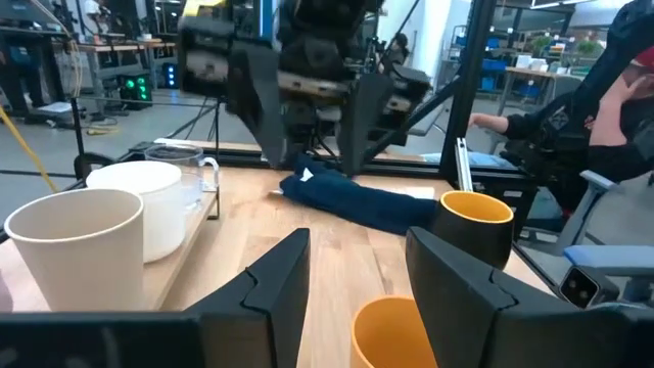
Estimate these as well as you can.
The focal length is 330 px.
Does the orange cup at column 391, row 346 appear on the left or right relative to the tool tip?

Measured against the claw, the orange cup at column 391, row 346 lies right.

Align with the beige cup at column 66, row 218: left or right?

To line up with the beige cup at column 66, row 218, the gripper must shift left.

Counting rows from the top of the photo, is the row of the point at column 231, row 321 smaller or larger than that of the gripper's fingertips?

The row number is larger for the point at column 231, row 321.

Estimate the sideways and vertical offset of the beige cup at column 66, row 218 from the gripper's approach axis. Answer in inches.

The alignment correction needed for the beige cup at column 66, row 218 in the gripper's own frame is 8.8 inches left and 2.3 inches down.

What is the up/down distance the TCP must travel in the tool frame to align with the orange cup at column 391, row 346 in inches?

Seen from the wrist camera, the orange cup at column 391, row 346 sits off the gripper axis vertically, at 6.4 inches down.

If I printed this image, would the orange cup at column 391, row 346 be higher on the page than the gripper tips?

No.

